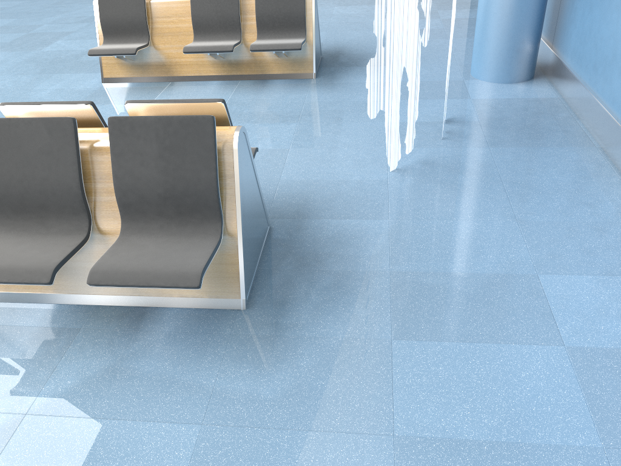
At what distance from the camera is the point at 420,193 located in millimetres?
3446

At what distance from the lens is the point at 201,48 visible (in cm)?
512

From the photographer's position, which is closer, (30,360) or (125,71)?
(30,360)

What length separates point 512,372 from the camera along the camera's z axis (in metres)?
2.22

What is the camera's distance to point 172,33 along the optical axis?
5.49 m

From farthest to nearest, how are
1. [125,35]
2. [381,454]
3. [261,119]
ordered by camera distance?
[125,35]
[261,119]
[381,454]

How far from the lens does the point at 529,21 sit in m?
4.69

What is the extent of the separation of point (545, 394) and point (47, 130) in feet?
7.93

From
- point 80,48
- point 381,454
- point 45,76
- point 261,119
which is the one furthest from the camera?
point 80,48

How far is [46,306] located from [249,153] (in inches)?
50.9

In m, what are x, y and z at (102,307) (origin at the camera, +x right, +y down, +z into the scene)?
(-1.04, 0.37, 2.70)

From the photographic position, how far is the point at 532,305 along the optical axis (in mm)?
2535

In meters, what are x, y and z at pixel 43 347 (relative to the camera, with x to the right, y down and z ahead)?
(-1.23, 0.53, 2.49)

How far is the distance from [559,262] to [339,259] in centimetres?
114

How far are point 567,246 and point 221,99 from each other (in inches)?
77.6

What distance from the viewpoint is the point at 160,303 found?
2.67 meters

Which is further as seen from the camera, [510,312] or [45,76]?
[45,76]

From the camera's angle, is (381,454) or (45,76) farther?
(45,76)

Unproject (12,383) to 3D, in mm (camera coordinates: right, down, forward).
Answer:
(-1286, 650, 2321)

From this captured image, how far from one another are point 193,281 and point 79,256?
2.66 feet

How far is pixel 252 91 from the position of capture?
17.1 feet

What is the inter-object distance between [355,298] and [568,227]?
134 centimetres

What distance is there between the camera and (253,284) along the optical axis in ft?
9.11
